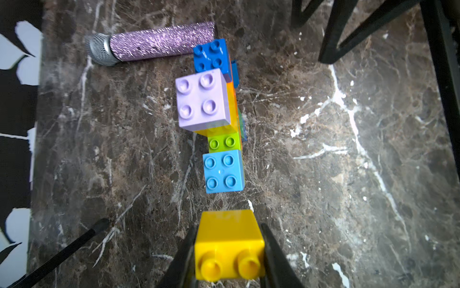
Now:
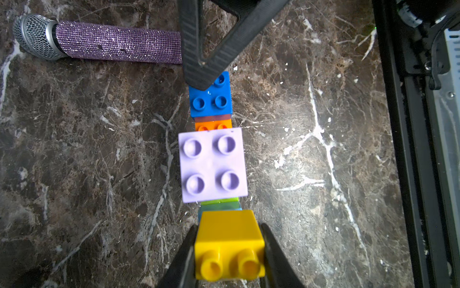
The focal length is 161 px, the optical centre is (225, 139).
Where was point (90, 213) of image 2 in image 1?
[139, 179]
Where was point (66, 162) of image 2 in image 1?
[122, 141]
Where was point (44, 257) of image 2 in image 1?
[111, 210]
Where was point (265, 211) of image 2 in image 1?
[282, 178]
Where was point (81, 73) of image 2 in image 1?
[128, 73]
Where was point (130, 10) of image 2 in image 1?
[160, 16]
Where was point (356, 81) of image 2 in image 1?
[385, 36]
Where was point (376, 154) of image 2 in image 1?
[416, 116]
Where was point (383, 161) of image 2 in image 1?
[427, 122]
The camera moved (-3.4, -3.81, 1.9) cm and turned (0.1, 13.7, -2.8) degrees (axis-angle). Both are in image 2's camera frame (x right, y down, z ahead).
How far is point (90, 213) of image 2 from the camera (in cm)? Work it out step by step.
Match in image 1: (139, 179)
Lens distortion: small, but non-square pixels can throw off triangulation
Estimated depth ≈ 22.2 cm
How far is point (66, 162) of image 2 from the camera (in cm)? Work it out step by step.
Match in image 1: (122, 141)
Lens distortion: small
Without the rotation = (122, 141) rotated by (-0.1, -13.7, 2.8) degrees = (57, 135)
Parallax in y = 135 - 162 = -27 px
Pixels from centre = 135 - 139 = -4 px
Depth = (focal length × move down - pixels from centre × move ahead) / parallax = (161 × (-3.81) - (-4) × 1.9) / (-27) = (-613.41 - (-7.6)) / (-27) = -605.81 / (-27) = 22.4 cm
